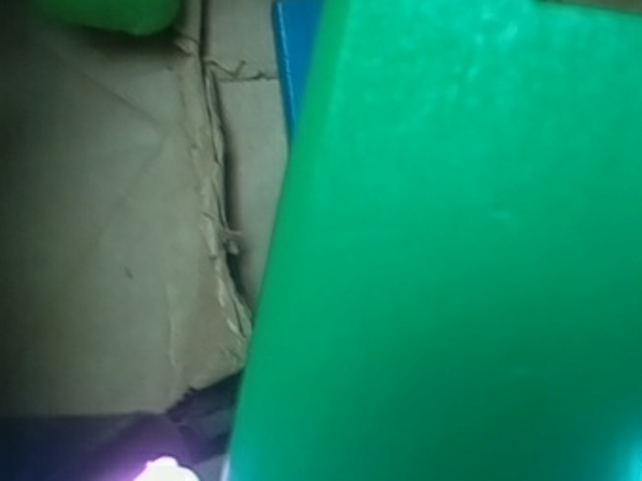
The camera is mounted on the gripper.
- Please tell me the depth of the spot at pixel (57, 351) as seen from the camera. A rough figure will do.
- about 18 cm
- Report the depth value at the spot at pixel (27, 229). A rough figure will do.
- about 18 cm
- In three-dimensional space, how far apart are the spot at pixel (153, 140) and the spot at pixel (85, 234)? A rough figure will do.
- about 3 cm
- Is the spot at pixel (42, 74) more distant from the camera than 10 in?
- no
